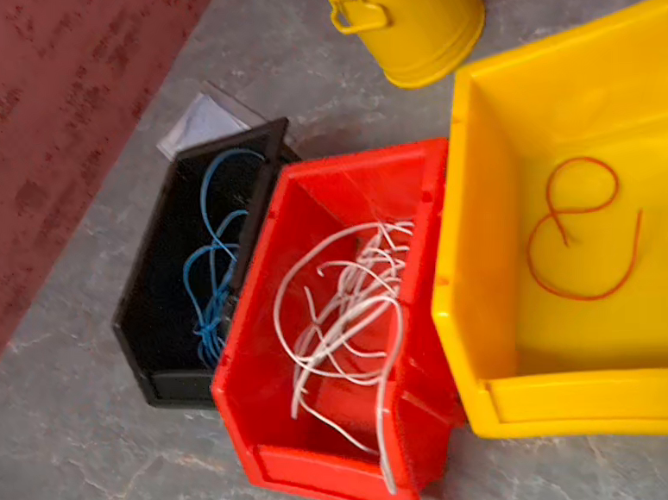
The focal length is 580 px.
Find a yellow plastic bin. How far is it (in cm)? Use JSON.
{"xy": [520, 132], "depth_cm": 34.7}
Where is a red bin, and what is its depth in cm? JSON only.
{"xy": [336, 193], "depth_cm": 37.3}
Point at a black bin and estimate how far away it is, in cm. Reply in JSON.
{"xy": [152, 315], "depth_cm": 42.8}
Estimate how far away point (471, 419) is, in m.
0.28
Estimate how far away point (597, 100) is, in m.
0.32
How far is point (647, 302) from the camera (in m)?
0.29
